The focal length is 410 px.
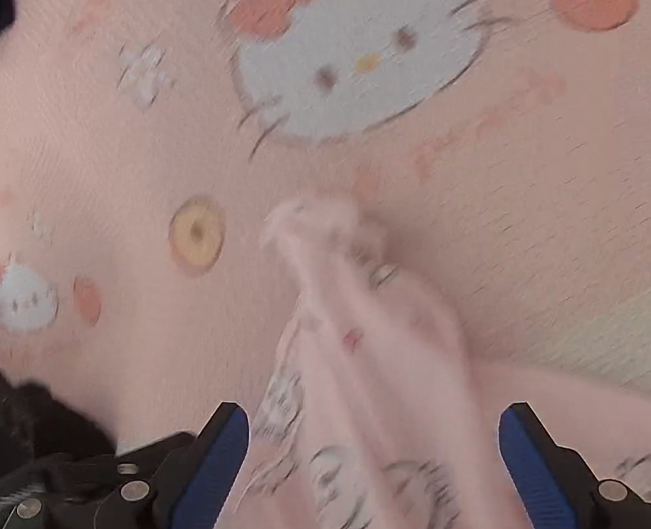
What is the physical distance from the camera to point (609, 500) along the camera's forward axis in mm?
57

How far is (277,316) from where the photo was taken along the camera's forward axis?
0.865 feet

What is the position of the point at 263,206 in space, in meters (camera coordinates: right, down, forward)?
(-0.043, -0.039, 0.271)

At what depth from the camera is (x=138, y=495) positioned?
7.1cm

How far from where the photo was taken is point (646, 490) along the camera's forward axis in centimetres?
9.8

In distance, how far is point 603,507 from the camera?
55 millimetres

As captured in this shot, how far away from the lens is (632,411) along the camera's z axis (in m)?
0.116

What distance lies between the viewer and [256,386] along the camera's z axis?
0.260 metres

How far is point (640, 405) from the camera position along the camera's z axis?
0.378ft

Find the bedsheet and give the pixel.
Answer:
(509, 139)
